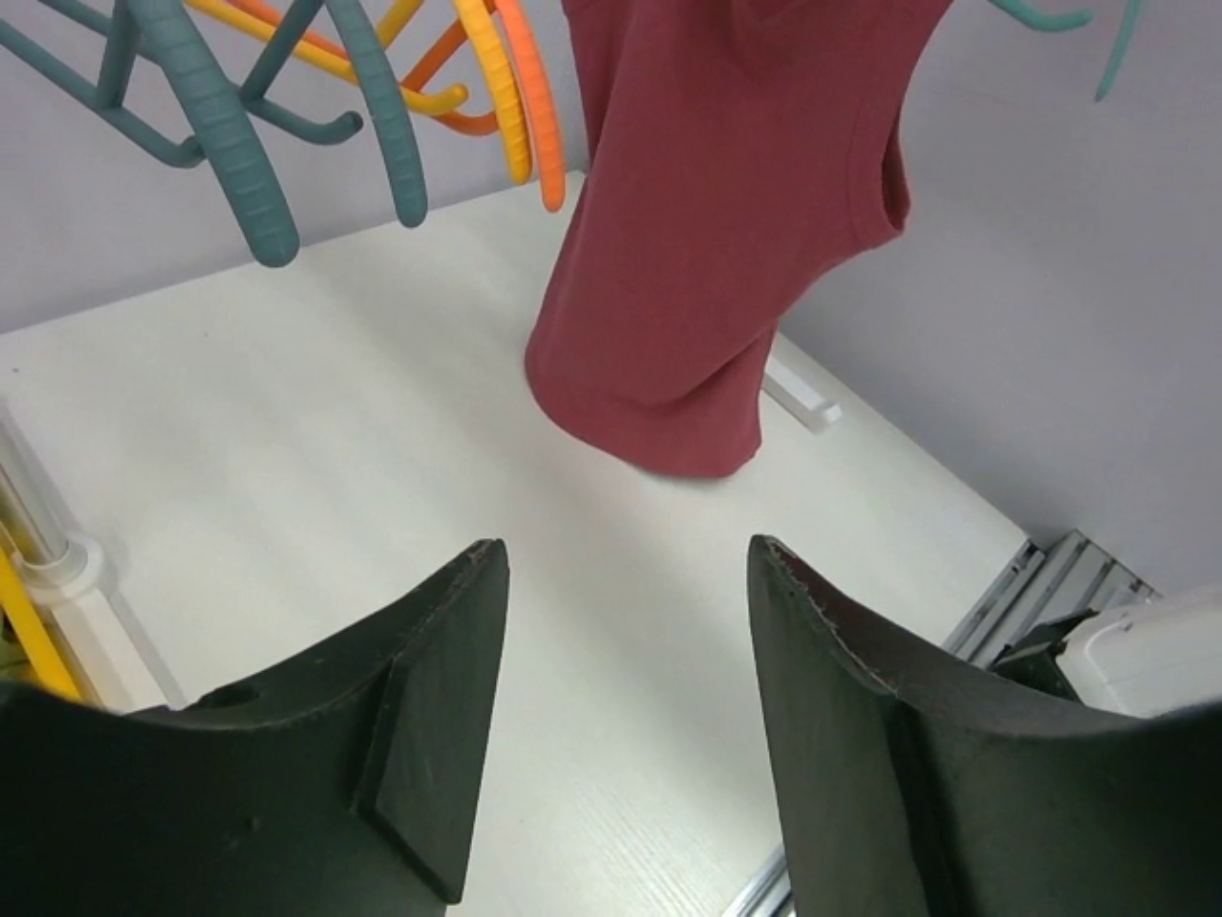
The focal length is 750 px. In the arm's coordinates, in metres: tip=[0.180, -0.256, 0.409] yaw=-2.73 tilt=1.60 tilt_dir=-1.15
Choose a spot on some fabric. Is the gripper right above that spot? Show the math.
Fabric: at (745, 115)
Going straight down, the gripper lands: below the picture
Error right in the picture: about 0.083 m
Error up in the picture: about 0.368 m
Picture right, in the arm's axes = (cos(yaw), sin(yaw)) = (cos(-2.73), sin(-2.73)) = (-0.916, -0.400)
Picture up, in the arm's axes = (-sin(yaw), cos(yaw)) = (0.400, -0.916)
Move = error right * picture right + error up * picture up = 0.083 * (-0.916, -0.400) + 0.368 * (0.400, -0.916) = (0.071, -0.370) m
New position = tip + move = (0.180, -0.256) + (0.071, -0.370) = (0.251, -0.626) m
Length of the move = sqrt(0.071^2 + (-0.370)^2) = 0.377 m
Lined up (within 0.02 m)? 0.377 >= 0.02, so no
